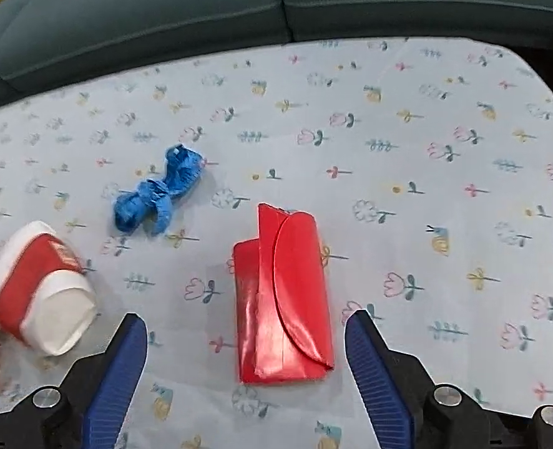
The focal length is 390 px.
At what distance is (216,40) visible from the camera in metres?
0.701

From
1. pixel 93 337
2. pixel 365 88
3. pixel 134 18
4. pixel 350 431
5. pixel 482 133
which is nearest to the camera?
pixel 350 431

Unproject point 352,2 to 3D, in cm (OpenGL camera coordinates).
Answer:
(14.6, 40.5, -62.0)

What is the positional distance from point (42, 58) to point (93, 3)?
0.587 ft

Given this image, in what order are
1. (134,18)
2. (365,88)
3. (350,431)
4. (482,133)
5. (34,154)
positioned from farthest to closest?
1. (134,18)
2. (34,154)
3. (365,88)
4. (482,133)
5. (350,431)

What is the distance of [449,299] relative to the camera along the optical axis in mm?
209

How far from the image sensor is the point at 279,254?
19.6cm

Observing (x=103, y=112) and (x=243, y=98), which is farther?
(x=103, y=112)

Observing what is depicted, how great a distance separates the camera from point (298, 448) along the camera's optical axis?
0.180 metres

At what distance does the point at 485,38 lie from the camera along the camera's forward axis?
2.251ft

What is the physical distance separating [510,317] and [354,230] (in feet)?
0.372

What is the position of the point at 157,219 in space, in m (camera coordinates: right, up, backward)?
(-0.079, 0.003, -0.249)

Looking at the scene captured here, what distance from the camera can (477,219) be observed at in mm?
230

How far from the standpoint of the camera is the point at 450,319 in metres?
0.203

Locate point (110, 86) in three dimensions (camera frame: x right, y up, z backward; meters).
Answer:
(-0.173, 0.147, -0.365)

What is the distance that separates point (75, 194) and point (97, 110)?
0.346 feet

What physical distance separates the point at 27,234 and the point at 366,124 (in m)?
0.265

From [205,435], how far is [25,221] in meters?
0.238

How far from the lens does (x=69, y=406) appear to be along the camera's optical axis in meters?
0.069

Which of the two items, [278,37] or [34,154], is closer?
[34,154]

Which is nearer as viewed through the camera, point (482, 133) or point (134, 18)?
point (482, 133)

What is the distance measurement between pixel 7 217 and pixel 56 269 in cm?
14.1

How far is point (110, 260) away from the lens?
25.6cm
